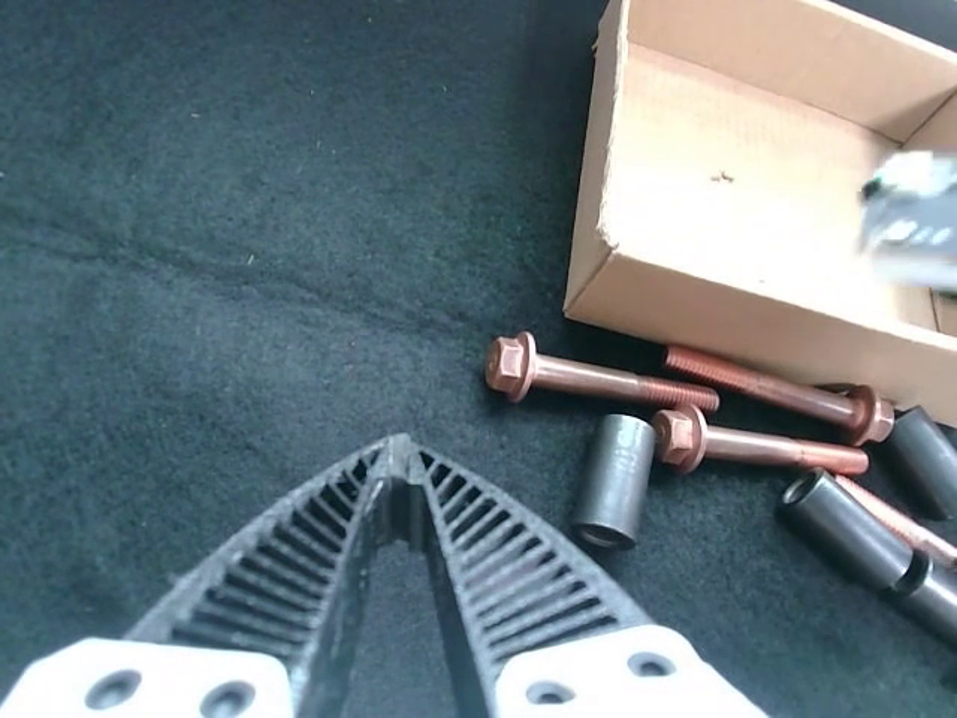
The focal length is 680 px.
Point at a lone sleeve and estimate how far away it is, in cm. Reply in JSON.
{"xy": [613, 480], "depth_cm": 17.6}
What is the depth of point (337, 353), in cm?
19.0
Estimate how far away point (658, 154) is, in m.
0.261
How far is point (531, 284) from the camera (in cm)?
21.8
